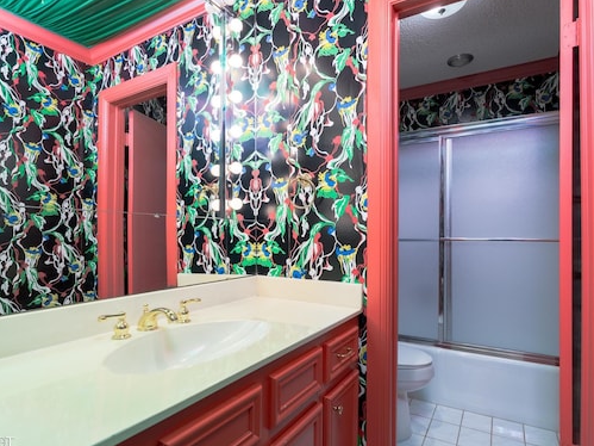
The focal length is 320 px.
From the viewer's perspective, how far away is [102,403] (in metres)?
0.54

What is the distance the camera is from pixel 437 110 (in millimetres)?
2689

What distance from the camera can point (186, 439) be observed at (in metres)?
0.57

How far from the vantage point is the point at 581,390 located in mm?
1023

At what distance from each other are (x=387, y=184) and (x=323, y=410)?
833 mm

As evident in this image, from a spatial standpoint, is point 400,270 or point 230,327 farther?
point 400,270

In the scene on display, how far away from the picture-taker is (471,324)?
2.48 meters

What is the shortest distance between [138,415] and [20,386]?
30 cm

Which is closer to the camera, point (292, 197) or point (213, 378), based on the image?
point (213, 378)

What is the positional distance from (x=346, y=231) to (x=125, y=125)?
3.00 ft

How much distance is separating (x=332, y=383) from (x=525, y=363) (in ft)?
6.04

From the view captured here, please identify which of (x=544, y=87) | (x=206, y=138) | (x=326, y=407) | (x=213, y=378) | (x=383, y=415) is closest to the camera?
(x=213, y=378)

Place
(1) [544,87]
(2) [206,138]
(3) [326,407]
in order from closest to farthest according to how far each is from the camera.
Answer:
(3) [326,407]
(2) [206,138]
(1) [544,87]

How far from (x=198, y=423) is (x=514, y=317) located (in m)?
2.53

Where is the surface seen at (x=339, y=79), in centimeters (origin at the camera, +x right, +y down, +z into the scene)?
(18, -61, 135)

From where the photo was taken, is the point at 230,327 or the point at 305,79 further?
the point at 305,79

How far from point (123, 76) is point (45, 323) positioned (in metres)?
0.82

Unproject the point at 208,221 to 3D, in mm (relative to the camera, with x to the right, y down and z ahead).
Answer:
(-404, -9, 1460)

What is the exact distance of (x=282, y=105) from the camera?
1501 millimetres

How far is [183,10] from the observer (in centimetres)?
134

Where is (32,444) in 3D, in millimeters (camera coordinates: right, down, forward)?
(-357, 298, 430)

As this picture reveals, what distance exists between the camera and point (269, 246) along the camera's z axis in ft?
4.92

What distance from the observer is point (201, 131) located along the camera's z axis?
1458 millimetres
